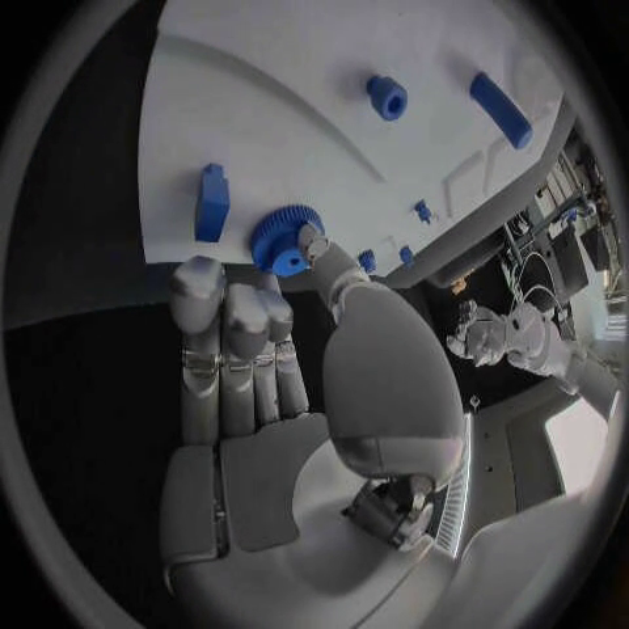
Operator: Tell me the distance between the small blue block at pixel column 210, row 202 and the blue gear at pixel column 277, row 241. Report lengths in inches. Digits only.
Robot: 2.5
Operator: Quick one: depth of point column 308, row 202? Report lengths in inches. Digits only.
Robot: 4.5
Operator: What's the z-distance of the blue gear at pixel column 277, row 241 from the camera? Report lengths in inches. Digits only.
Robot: 4.7
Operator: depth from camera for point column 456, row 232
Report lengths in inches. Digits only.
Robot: 11.6
